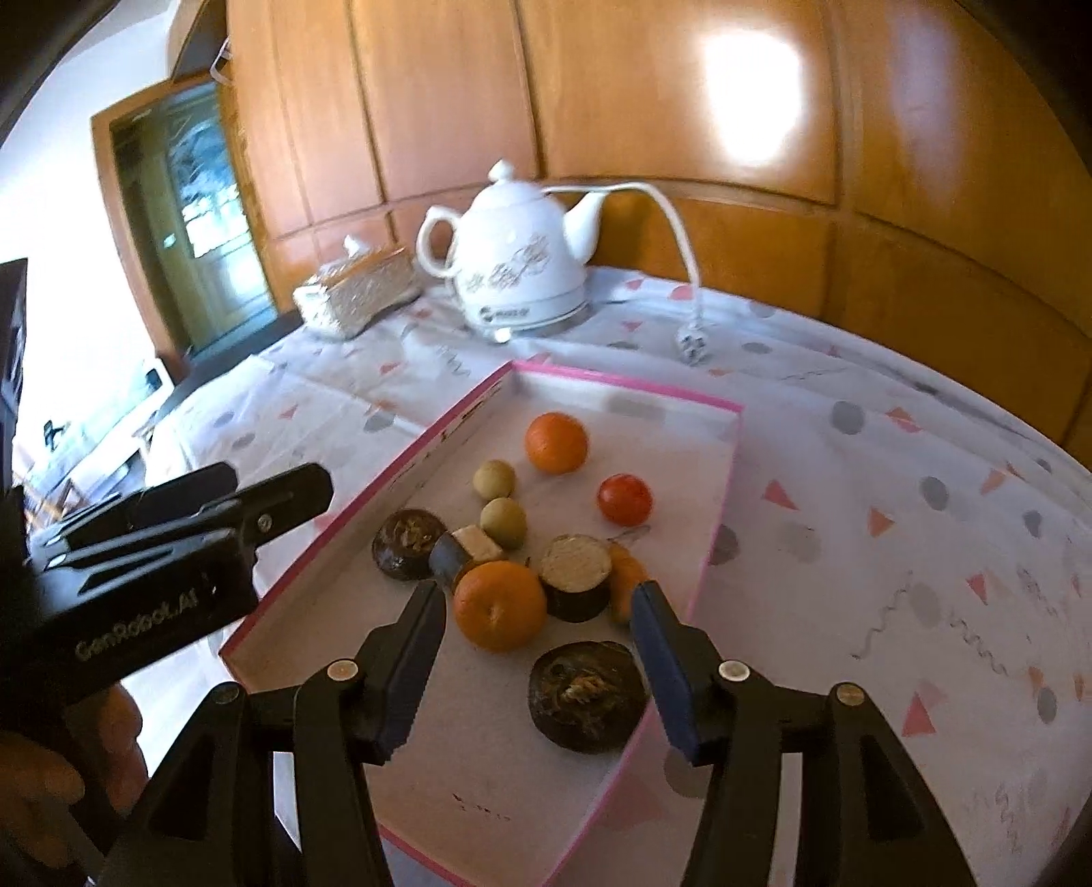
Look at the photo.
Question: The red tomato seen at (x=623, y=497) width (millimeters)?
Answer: 31 mm or so.

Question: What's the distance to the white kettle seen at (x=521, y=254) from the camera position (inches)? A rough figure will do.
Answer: Roughly 15 in from the viewpoint.

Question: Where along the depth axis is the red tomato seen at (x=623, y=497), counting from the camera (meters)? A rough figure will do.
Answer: Close to 0.22 m.

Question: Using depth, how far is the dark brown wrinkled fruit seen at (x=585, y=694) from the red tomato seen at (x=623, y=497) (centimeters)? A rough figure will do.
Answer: 11 cm

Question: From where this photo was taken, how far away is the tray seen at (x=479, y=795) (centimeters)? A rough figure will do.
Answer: Maybe 13 cm.

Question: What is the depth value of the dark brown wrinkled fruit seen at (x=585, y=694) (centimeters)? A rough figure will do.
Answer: Maybe 14 cm.

